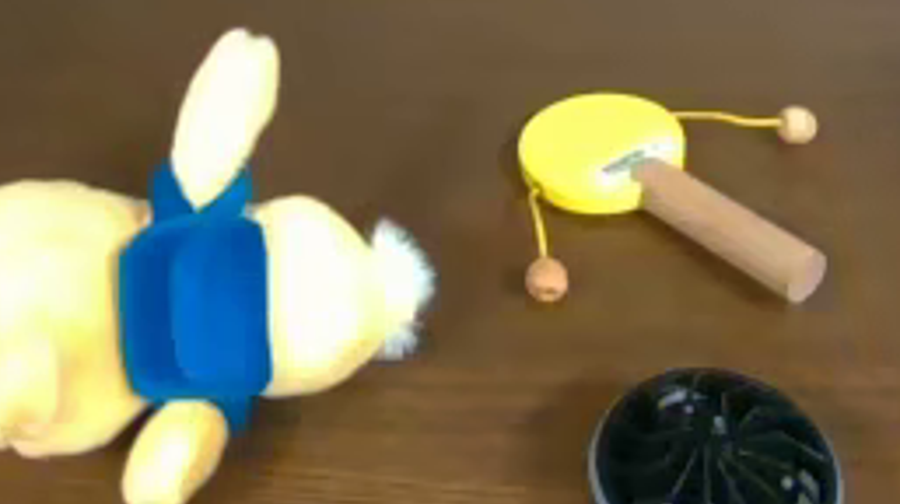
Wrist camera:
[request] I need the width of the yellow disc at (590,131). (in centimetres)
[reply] 4.9 centimetres.
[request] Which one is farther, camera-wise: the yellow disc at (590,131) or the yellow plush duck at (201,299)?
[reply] The yellow disc.
